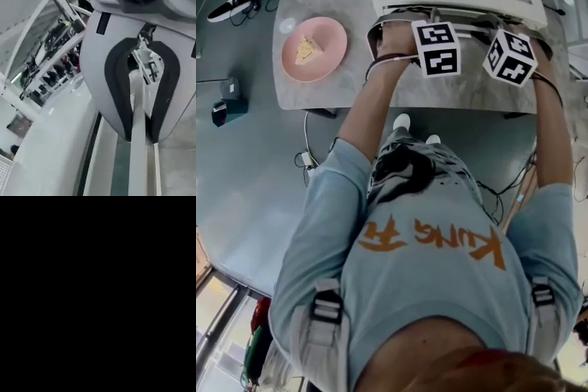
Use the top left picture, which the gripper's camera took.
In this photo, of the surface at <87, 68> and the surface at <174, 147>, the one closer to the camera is the surface at <87, 68>.
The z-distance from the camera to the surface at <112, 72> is 116 millimetres.
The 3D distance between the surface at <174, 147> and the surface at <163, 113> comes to 275 millimetres.
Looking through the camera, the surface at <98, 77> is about 119 millimetres away.
